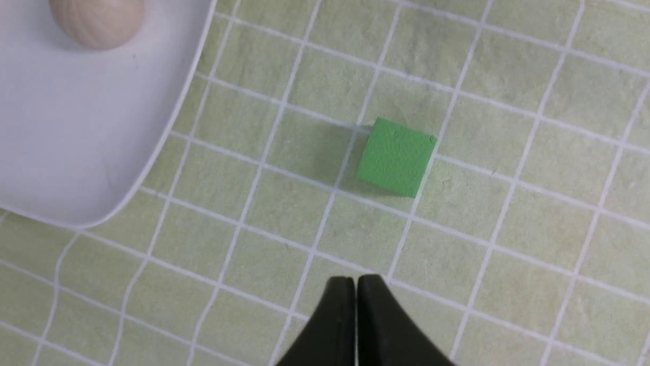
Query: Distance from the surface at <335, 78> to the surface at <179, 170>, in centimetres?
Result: 12
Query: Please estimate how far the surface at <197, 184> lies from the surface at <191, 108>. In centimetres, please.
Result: 5
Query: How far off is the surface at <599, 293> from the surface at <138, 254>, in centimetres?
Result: 28
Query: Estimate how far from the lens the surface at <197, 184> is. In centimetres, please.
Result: 30
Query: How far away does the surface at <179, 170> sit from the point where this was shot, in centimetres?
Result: 30
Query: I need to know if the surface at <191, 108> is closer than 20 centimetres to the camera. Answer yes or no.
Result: No
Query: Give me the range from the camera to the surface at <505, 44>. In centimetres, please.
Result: 28
